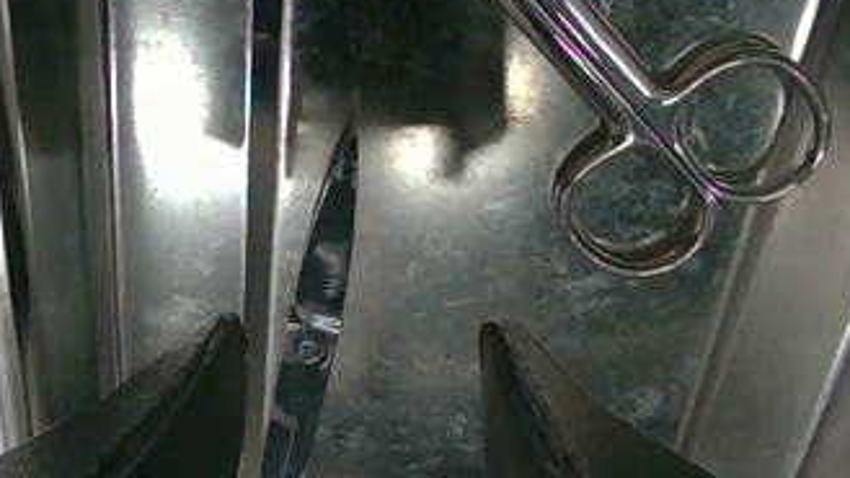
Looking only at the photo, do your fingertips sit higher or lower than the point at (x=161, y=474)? Higher
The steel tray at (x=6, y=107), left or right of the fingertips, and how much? Left 4.4 centimetres
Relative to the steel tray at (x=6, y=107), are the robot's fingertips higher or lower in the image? Lower
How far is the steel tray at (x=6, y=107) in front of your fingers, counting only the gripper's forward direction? 0.8 centimetres
